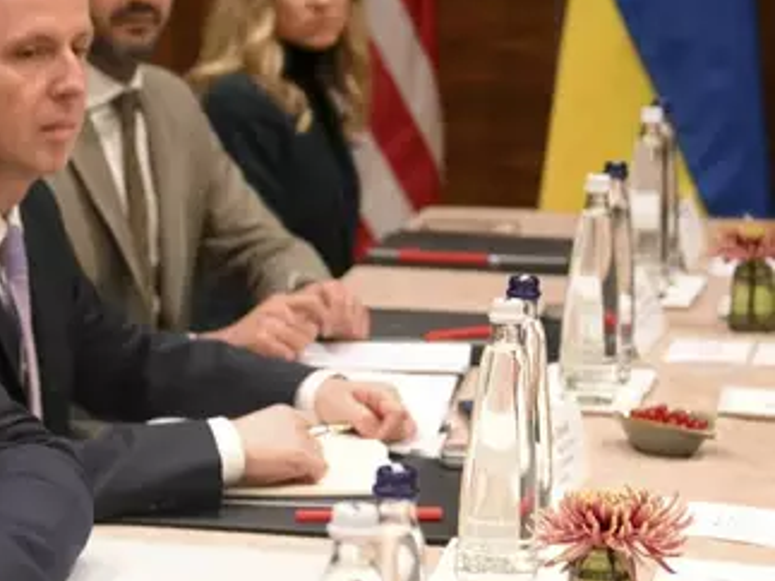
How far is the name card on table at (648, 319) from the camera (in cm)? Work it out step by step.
Opposite edges: (640, 269), (640, 358)
Real span ≈ 14.1 cm
Span in pixels = 358 - 269 = 89 px
Focal length ≈ 4230 px
Distance from the camera = focal length × real span / span in pixels = 4230 × 14.1 / 89 = 670.1 cm
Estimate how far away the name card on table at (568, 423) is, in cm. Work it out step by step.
Opposite edges: (555, 363), (561, 498)
Real span ≈ 15.0 cm
Span in pixels = √((561 - 555)² + (498 - 363)²) = 135 px
Distance from the camera = focal length × real span / span in pixels = 4230 × 15.0 / 135 = 470.0 cm
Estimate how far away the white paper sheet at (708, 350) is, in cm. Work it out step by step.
Opposite edges: (665, 350), (752, 351)
Real span ≈ 13.1 cm
Span in pixels = √((752 - 665)² + (351 - 350)²) = 87 px
Distance from the camera = focal length × real span / span in pixels = 4230 × 13.1 / 87 = 636.9 cm
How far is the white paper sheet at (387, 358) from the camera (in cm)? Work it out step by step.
Opposite edges: (304, 353), (471, 357)
Real span ≈ 24.7 cm
Span in pixels = √((471 - 304)² + (357 - 353)²) = 167 px
Distance from the camera = focal length × real span / span in pixels = 4230 × 24.7 / 167 = 625.6 cm
